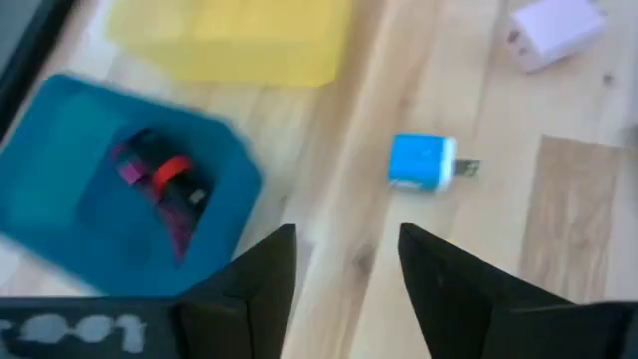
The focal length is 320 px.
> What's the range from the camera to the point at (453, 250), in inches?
3.3 inches.
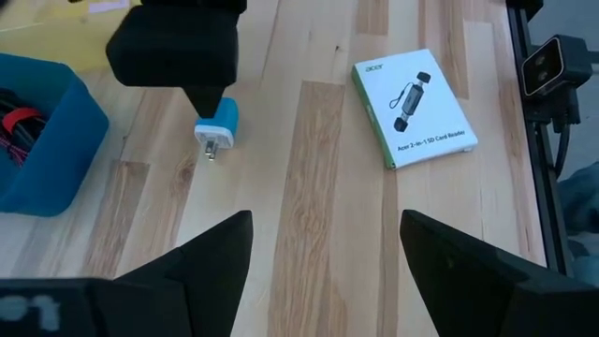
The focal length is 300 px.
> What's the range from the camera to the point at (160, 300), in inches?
2.0 inches.
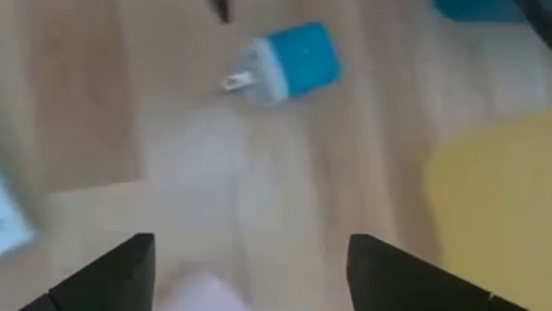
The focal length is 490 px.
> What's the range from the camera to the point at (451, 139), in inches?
12.0 inches.
